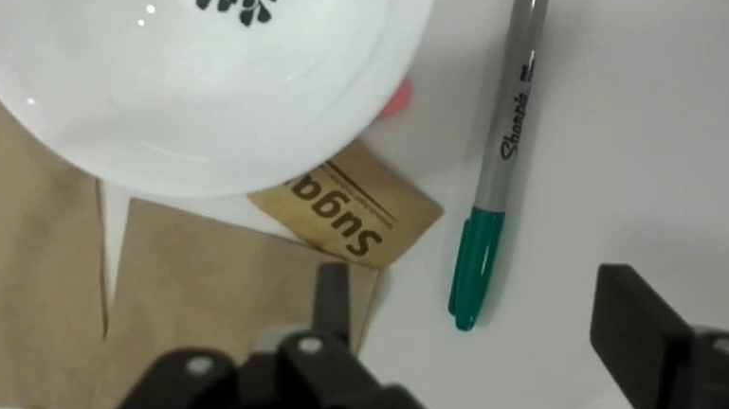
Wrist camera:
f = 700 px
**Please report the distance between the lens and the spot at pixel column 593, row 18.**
Maybe 25.3 cm.

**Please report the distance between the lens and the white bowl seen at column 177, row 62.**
Maybe 25.8 cm.

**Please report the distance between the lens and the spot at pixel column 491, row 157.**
Maybe 26.0 cm.

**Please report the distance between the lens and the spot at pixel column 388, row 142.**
Maybe 27.1 cm.

